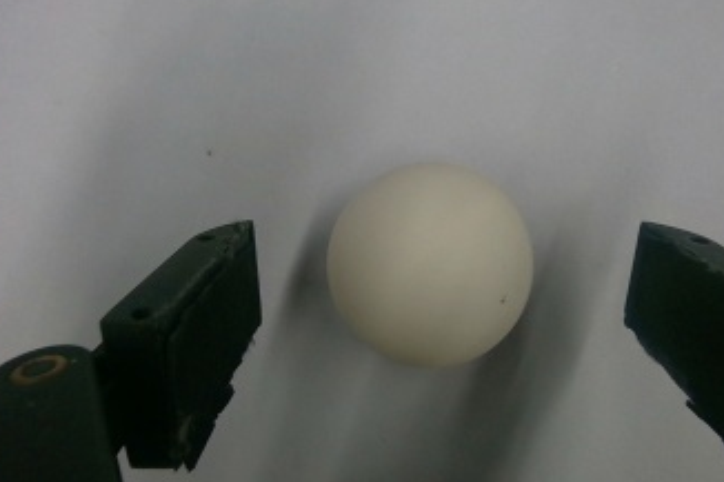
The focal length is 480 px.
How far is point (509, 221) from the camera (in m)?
0.08
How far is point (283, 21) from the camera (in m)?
0.12
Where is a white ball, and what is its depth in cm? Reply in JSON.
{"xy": [429, 254], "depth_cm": 7.6}
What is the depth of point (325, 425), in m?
0.11
